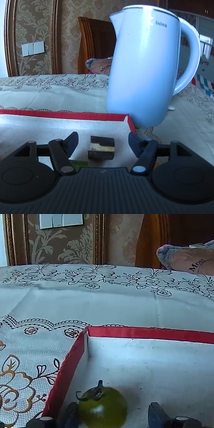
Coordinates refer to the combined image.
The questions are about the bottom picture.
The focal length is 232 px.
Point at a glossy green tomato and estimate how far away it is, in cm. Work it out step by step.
Position in the image: (103, 409)
Edges: (83, 423), (122, 395)
Span in the image = sqrt((122 - 83)^2 + (423 - 395)^2) = 48 px
True span ≈ 3.1 cm
Distance = focal length * true span / span in the image = 232 * 3.1 / 48 = 15.0 cm
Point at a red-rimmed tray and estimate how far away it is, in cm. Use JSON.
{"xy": [208, 336], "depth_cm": 21.2}
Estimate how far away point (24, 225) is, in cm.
65.2
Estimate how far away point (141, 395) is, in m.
0.191
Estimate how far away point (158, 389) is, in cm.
19.6
